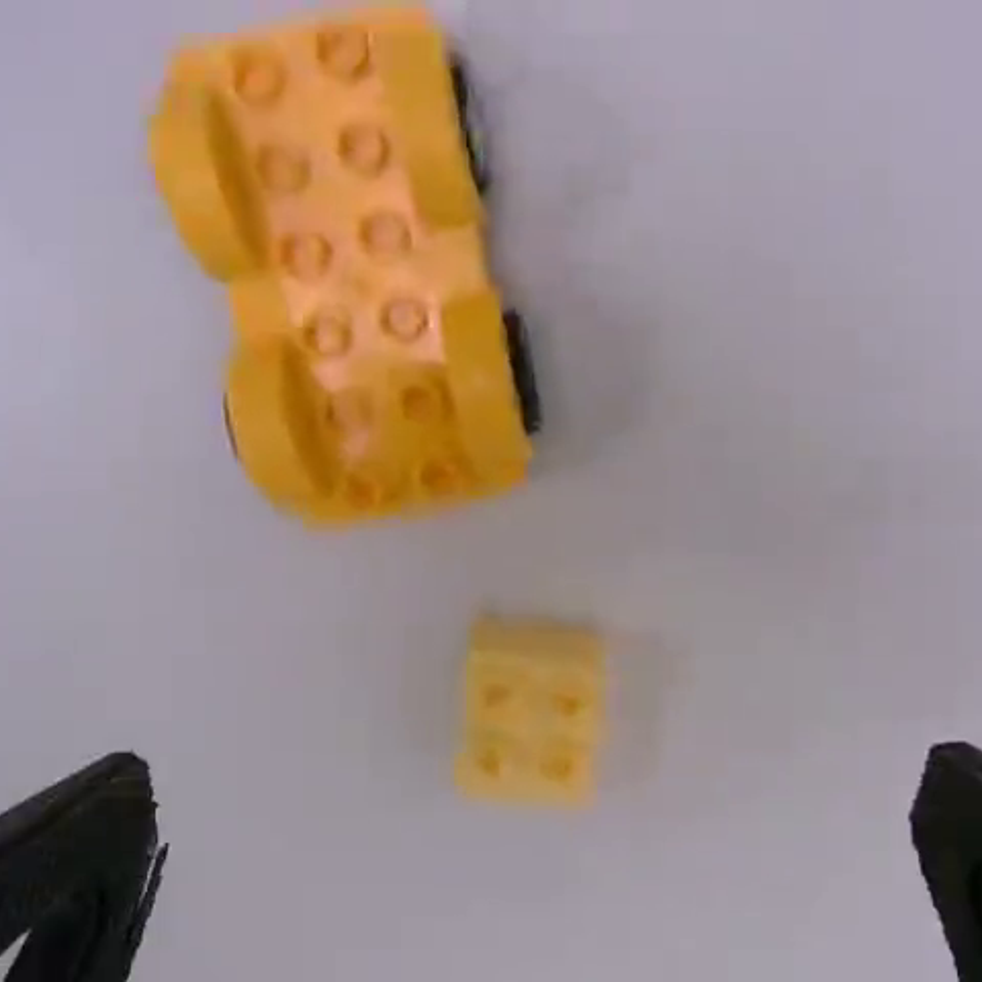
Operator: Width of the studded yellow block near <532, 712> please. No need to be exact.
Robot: roughly 3 centimetres
